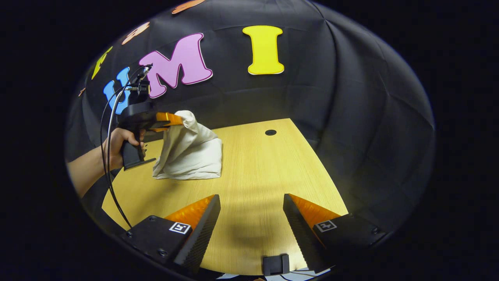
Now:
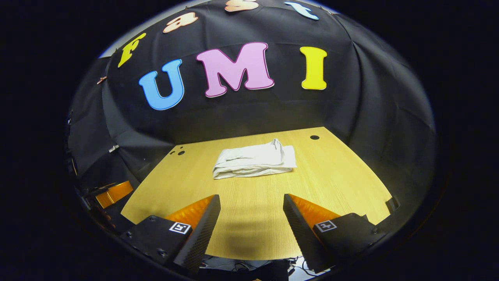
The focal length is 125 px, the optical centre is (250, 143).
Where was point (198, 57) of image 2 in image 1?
[140, 62]
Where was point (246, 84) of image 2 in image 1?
[183, 80]
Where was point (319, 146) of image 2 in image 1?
[268, 145]
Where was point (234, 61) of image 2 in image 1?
[169, 58]
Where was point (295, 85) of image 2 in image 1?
[241, 72]
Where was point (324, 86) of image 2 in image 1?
[281, 69]
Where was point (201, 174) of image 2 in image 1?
[149, 175]
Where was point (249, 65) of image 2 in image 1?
[184, 59]
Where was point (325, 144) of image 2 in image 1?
[280, 140]
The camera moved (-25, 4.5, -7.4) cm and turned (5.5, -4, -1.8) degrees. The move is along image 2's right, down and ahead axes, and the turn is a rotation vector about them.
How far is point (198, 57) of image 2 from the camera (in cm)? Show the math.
Same point in image 1: (140, 62)
Lens distortion: too large to triangulate
Depth by eye ≈ 44.3 cm
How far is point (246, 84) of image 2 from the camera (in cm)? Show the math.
Same point in image 1: (183, 80)
Lens distortion: too large to triangulate
Depth by eye ≈ 57.9 cm
